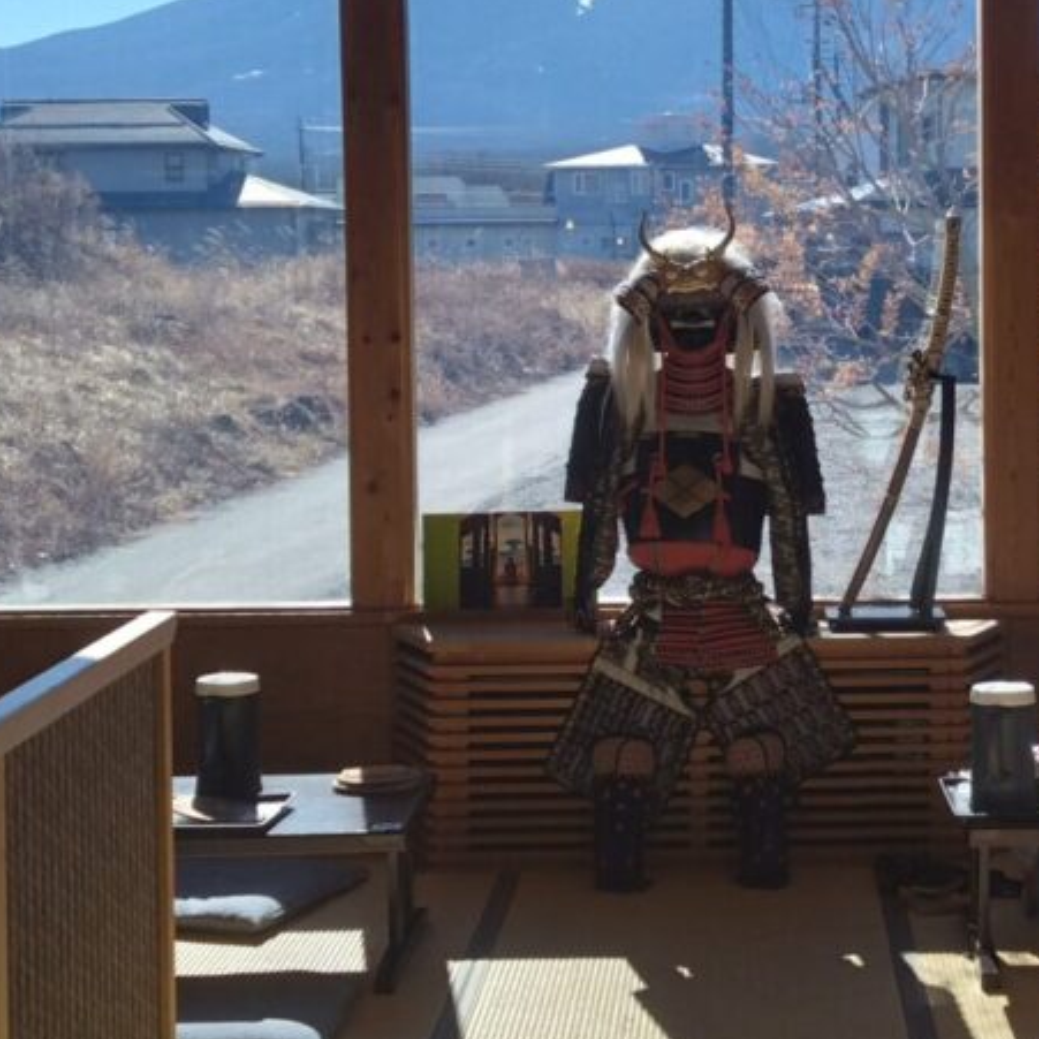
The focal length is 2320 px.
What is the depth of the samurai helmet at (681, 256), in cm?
523.8
